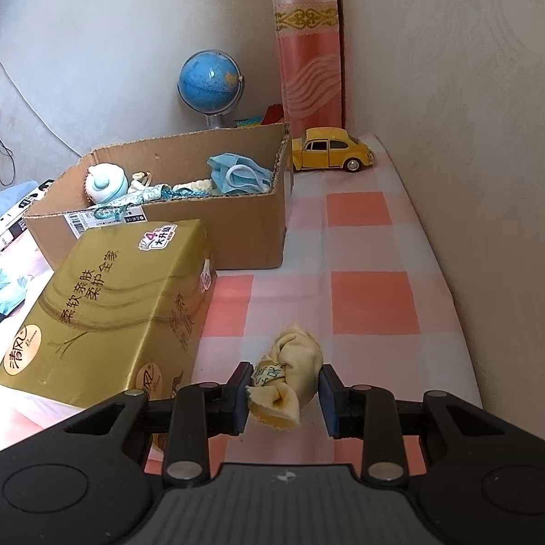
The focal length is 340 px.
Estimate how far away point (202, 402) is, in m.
0.084
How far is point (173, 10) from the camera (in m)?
0.807
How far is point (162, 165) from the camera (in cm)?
32.4
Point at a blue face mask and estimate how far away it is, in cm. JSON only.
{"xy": [235, 174], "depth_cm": 23.2}
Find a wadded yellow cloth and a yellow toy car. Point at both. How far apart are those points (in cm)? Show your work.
Wadded yellow cloth: at (286, 376), depth ~ 12.9 cm
Yellow toy car: at (324, 147), depth ~ 34.2 cm
Offset in the image plane ~ 19.2 cm
Depth offset = 34.2 - 12.9 = 21.3 cm
Distance = sqrt(offset in the image plane**2 + depth offset**2) = sqrt(19.2**2 + 21.3**2) = 28.7 cm
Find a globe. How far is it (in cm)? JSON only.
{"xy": [210, 81], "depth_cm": 85.3}
